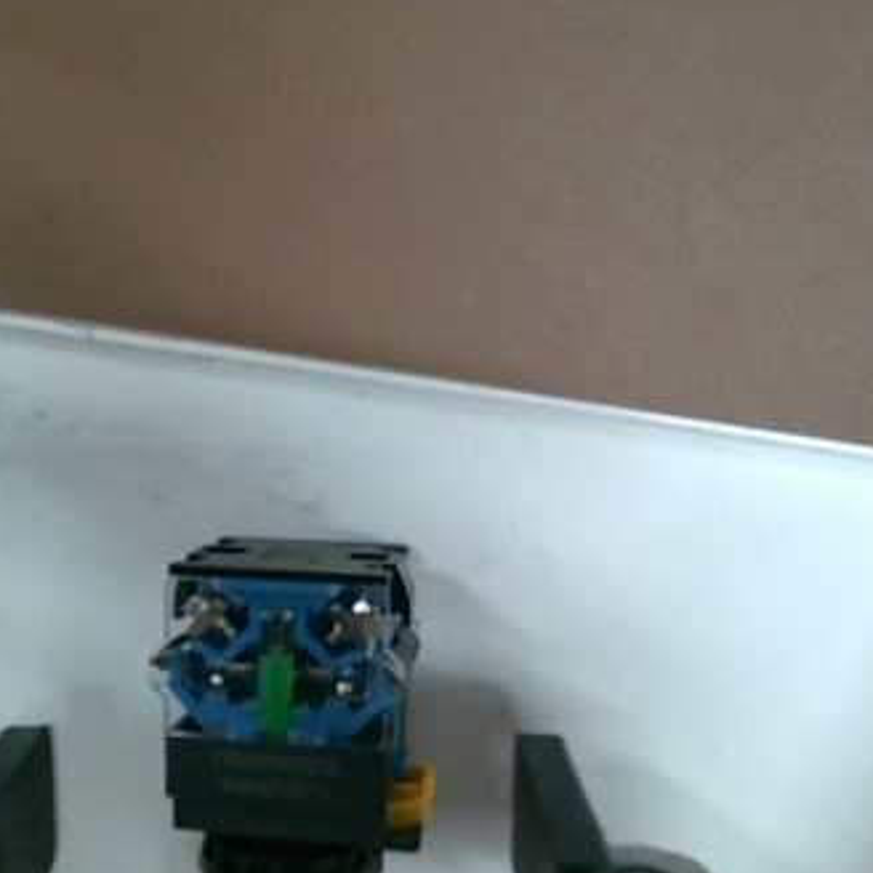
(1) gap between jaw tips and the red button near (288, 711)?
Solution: roughly 22 mm
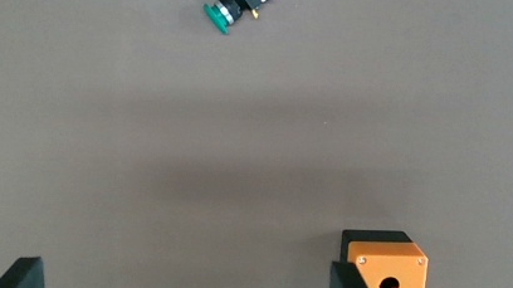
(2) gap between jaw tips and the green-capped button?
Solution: roughly 380 mm
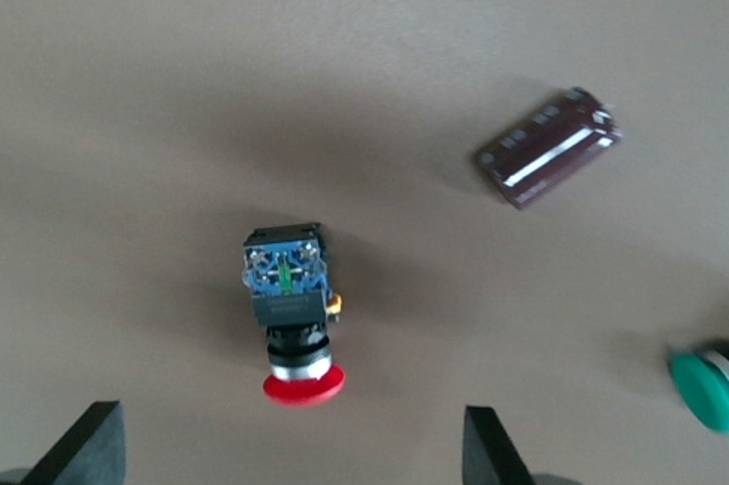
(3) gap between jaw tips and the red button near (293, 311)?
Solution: roughly 92 mm
